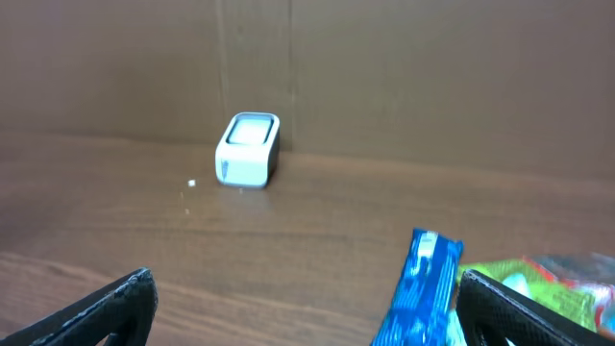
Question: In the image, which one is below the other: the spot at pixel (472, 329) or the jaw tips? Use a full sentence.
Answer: The spot at pixel (472, 329) appears below the jaw tips in the image.

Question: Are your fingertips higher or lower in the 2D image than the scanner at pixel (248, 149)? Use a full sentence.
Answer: The fingertips are lower in the 2D image.

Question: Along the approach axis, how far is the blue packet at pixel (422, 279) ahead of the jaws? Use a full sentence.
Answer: Looking down the gripper's axis, the fingertips are behind the blue packet at pixel (422, 279) by 15.9 centimeters.

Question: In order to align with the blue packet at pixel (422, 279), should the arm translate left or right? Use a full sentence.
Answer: In the photo, the blue packet at pixel (422, 279) is found to the right of the gripper.

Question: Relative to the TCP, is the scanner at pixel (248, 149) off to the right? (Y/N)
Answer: N

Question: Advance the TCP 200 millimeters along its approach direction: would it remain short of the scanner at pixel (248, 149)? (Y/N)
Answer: Y

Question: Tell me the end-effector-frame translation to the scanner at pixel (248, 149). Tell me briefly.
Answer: You'd move 9.2 centimeters left, 10.3 centimeters down and 39.5 centimeters forward.

